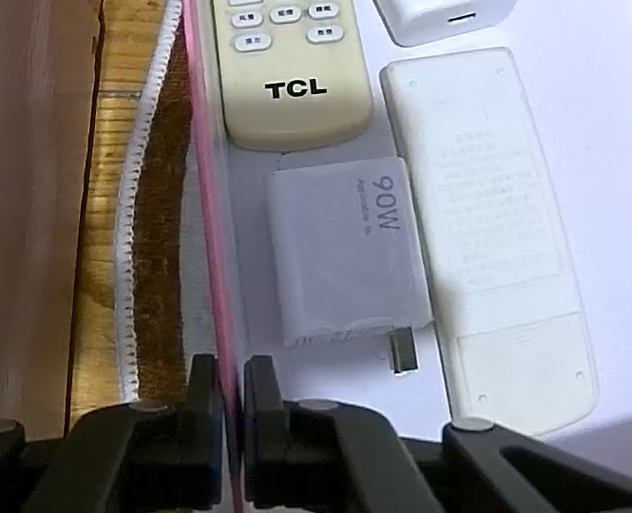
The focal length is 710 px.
what is distance of the spot at (517, 51) to the camera
Use mm. Answer in a sentence.
The camera sees the spot at (517, 51) at a depth of 268 mm.
Compared with the spot at (391, 54), is the spot at (23, 221) farther from the camera? Return a boolean.
false
Work out how far the spot at (597, 81) is from the camera's viewpoint. Use mm. Answer in a sentence.
The z-distance from the camera to the spot at (597, 81) is 268 mm.
Estimate the camera's range to the spot at (525, 39). Use mm. Answer in a sentence.
From the viewpoint of this photo, the spot at (525, 39) is 269 mm away.
Camera-to-spot at (620, 329) range? Use mm. Answer in a sentence.
The camera sees the spot at (620, 329) at a depth of 243 mm.
Could you estimate how far the spot at (132, 312) is from the camera? Use mm. Answer in a sentence.
The spot at (132, 312) lies at roughly 246 mm from the camera.
